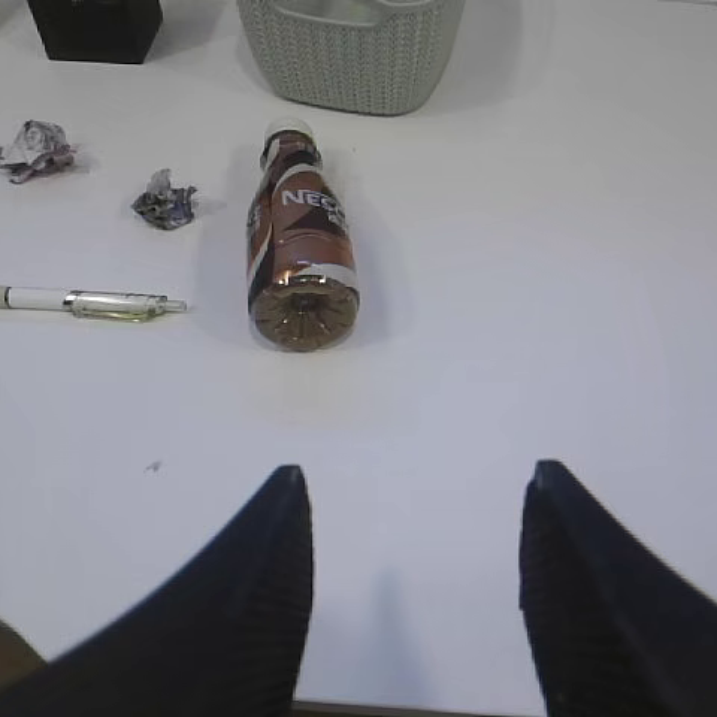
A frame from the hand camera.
For a two-finger grasp, how wide is the coffee bottle at [303, 287]? Tell me briefly.
Answer: Best guess: 5.2 centimeters.
How far is the basket at [353, 56] away from the coffee bottle at [303, 287]? Tell me briefly.
Answer: ~20.6 centimeters
As seen in the photo, which lies farther from the camera: the coffee bottle at [303, 287] or the basket at [353, 56]? Answer in a sentence.
Answer: It would be the basket.
